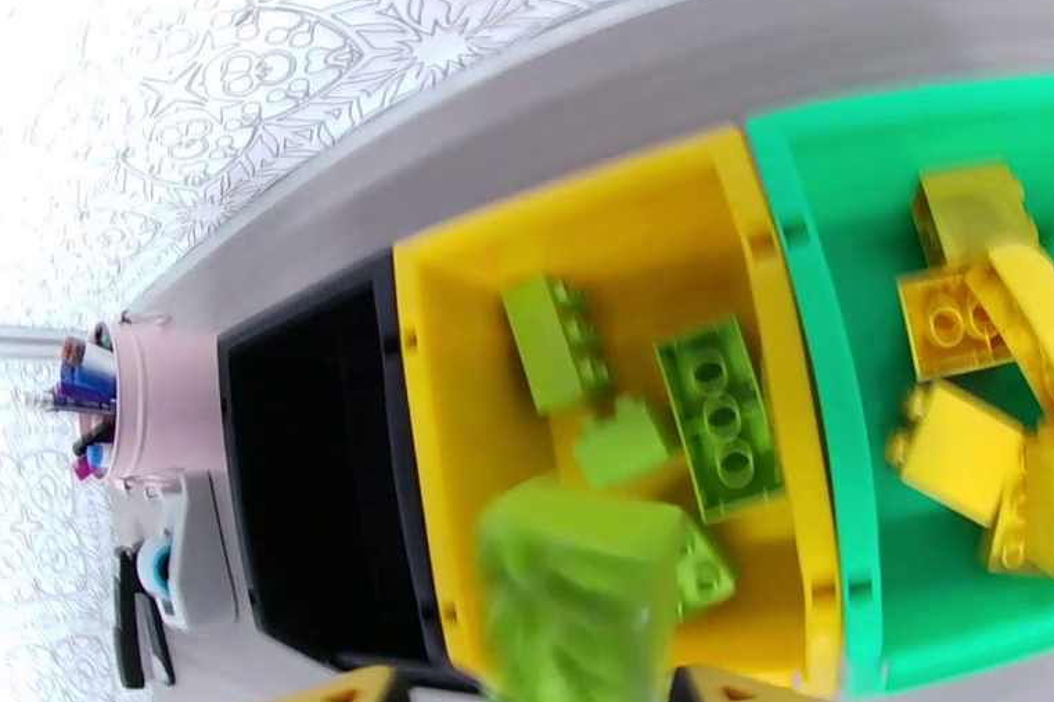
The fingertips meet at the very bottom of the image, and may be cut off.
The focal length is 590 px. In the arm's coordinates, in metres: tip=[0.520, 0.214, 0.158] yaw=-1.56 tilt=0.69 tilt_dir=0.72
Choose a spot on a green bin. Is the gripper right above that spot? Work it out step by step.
Green bin: pixel (844, 258)
Spot straight below the gripper: (571, 689)
Offset right in the picture ~ 0.048 m
Offset up in the picture ~ 0.105 m
Picture right, in the arm's axes = (cos(yaw), sin(yaw)) = (cos(-1.56), sin(-1.56)) = (0.011, -1.000)
Picture up, in the arm's axes = (-sin(yaw), cos(yaw)) = (1.000, 0.011)
Move = offset right * picture right + offset up * picture up = 0.048 * (0.011, -1.000) + 0.105 * (1.000, 0.011) = (0.106, -0.047) m
New position = tip + move = (0.520, 0.214) + (0.106, -0.047) = (0.626, 0.167) m
Distance to move = sqrt(0.106**2 + (-0.047)**2) = 0.116 m
Lined up (within 0.02 m)? 0.116 >= 0.02, so no
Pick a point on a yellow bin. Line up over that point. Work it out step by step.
Yellow bin: pixel (783, 396)
Spot straight below the gripper: (571, 689)
Offset right in the picture ~ 0.029 m
Offset up in the picture ~ 0.052 m
Picture right, in the arm's axes = (cos(yaw), sin(yaw)) = (cos(-1.56), sin(-1.56)) = (0.011, -1.000)
Picture up, in the arm's axes = (-sin(yaw), cos(yaw)) = (1.000, 0.011)
Move = offset right * picture right + offset up * picture up = 0.029 * (0.011, -1.000) + 0.052 * (1.000, 0.011) = (0.052, -0.028) m
New position = tip + move = (0.520, 0.214) + (0.052, -0.028) = (0.572, 0.186) m
Distance to move = sqrt(0.052**2 + (-0.028)**2) = 0.059 m
Lined up before the move (within 0.02 m)? 0.059 >= 0.02, so no
